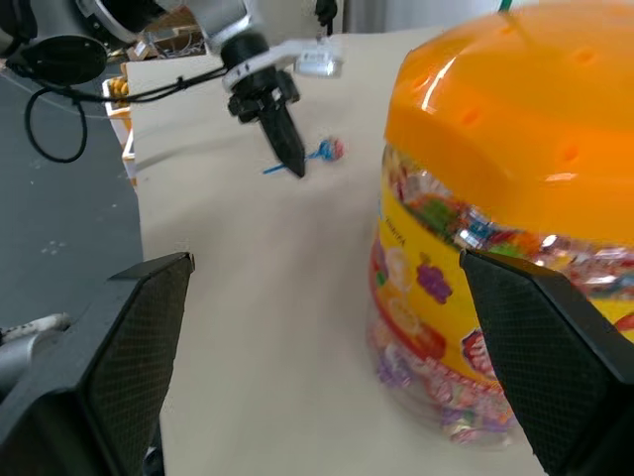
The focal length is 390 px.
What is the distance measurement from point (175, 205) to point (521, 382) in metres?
0.381

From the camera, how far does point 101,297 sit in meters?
0.070

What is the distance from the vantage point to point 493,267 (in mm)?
88

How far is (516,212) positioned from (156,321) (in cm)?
10.5

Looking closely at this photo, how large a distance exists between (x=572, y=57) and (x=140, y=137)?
1.595 feet

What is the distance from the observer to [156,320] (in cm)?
7.7

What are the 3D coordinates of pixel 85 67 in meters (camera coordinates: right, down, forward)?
(-0.196, -0.147, 0.341)

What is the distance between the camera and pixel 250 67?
337 millimetres

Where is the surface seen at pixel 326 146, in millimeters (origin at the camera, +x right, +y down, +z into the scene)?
(20, -105, 459)

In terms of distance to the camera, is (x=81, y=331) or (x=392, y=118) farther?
(x=392, y=118)

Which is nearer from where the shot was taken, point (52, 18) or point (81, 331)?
point (81, 331)

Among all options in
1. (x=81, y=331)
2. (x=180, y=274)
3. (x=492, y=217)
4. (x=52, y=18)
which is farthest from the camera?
(x=52, y=18)

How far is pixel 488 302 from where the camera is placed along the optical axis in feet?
0.293

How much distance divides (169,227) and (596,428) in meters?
0.371

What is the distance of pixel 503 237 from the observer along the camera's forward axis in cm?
13.7

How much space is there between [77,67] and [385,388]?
0.362m

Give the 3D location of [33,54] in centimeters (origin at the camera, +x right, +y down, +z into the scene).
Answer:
(-22.0, -14.4, 30.9)

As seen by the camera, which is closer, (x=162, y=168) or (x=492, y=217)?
(x=492, y=217)

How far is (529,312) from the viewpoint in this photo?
0.073 meters

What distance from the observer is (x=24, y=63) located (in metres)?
0.314

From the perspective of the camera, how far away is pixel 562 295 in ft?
0.228

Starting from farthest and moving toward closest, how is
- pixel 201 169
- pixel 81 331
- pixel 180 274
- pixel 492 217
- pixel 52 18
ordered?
pixel 201 169 > pixel 52 18 > pixel 492 217 > pixel 180 274 > pixel 81 331
